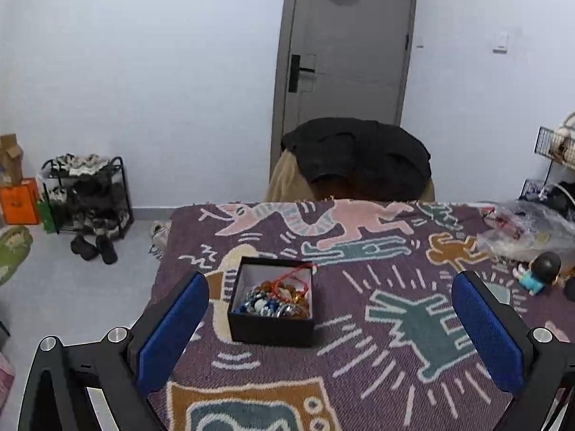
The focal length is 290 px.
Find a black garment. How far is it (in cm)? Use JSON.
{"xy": [359, 157], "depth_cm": 89.9}
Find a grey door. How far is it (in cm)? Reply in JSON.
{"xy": [350, 48], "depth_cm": 171.1}
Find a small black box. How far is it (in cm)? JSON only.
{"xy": [273, 327], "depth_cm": 31.2}
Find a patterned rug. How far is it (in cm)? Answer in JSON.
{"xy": [373, 388], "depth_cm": 28.1}
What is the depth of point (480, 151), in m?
1.257
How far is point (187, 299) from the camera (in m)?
0.091
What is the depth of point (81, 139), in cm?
141.1
